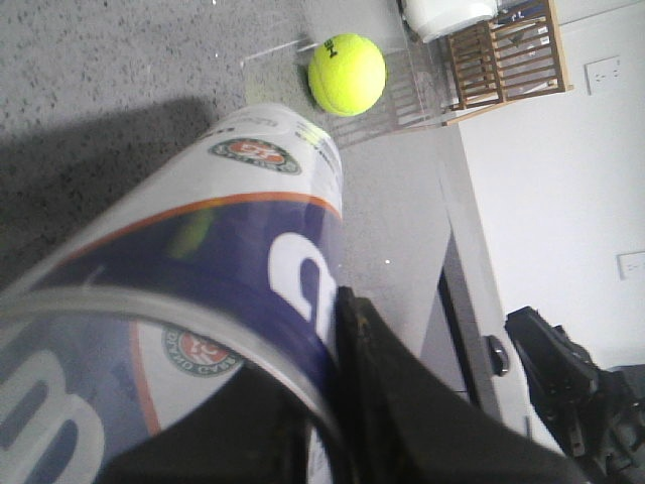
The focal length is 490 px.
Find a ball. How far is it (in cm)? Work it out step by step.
Pixel: (348, 73)
Edges: (347, 33), (347, 115)
Size in pixels = 115 - 33 = 82 px
True size ≈ 6.5 cm
Distance from the camera = focal length × true size / size in pixels = 490 × 6.5 / 82 = 38.8 cm
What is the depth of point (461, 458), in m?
0.061
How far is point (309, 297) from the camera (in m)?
0.104
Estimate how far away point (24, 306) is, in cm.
8.8
